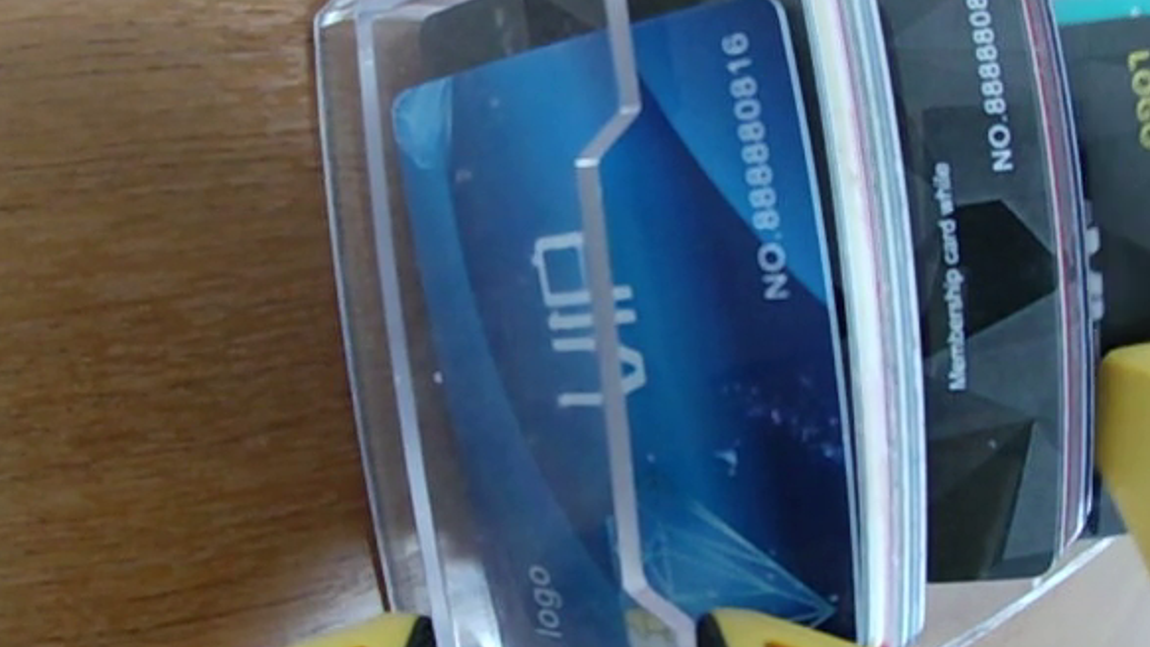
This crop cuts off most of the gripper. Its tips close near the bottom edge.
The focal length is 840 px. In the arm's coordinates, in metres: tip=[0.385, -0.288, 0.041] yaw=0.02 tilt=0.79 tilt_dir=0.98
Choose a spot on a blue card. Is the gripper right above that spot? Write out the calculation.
Blue card: pixel (730, 363)
Going straight down, the gripper lands at: (597, 632)
Offset right in the image ≈ 0.002 m
Offset up in the image ≈ 0.033 m
Image right, in the arm's axes = (cos(yaw), sin(yaw)) = (cos(0.02), sin(0.02)) = (1.000, 0.020)
Image up, in the arm's axes = (-sin(yaw), cos(yaw)) = (-0.020, 1.000)
Move = offset right × image right + offset up × image up = 0.002 × (1.000, 0.020) + 0.033 × (-0.020, 1.000) = (0.001, 0.033) m
New position = tip + move = (0.385, -0.288) + (0.001, 0.033) = (0.386, -0.255) m
Distance to move = √(0.001² + 0.033²) = 0.033 m
Lined up (within 0.02 m)? 0.033 ≥ 0.02, so no
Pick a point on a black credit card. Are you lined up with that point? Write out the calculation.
Black credit card: pixel (977, 68)
Going straight down, the gripper lands at: (597, 632)
Offset right in the image ≈ 0.030 m
Offset up in the image ≈ 0.065 m
Image right, in the arm's axes = (cos(yaw), sin(yaw)) = (cos(0.02), sin(0.02)) = (1.000, 0.020)
Image up, in the arm's axes = (-sin(yaw), cos(yaw)) = (-0.020, 1.000)
Move = offset right × image right + offset up × image up = 0.030 × (1.000, 0.020) + 0.065 × (-0.020, 1.000) = (0.029, 0.066) m
New position = tip + move = (0.385, -0.288) + (0.029, 0.066) = (0.414, -0.222) m
Distance to move = √(0.029² + 0.066²) = 0.072 m
Lined up (within 0.02 m)? 0.072 ≥ 0.02, so no
